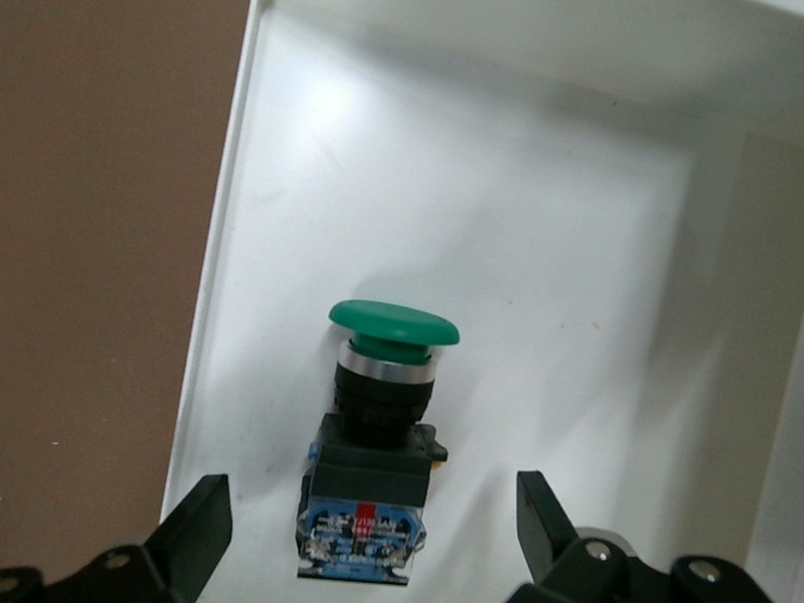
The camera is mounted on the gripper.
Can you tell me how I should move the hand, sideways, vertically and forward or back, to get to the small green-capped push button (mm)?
right: 8 mm; up: 55 mm; back: 24 mm
